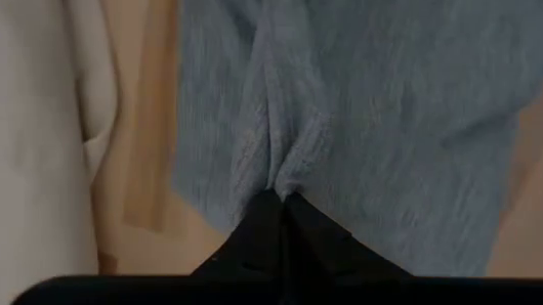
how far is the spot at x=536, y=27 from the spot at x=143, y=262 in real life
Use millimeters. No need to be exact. 269 millimetres
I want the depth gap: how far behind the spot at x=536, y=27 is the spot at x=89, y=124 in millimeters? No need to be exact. 45 millimetres
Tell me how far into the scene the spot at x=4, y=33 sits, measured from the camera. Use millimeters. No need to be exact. 161 millimetres
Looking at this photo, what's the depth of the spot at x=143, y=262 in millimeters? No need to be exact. 236 millimetres
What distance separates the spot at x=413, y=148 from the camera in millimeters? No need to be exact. 183 millimetres
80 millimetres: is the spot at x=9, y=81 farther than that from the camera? Yes
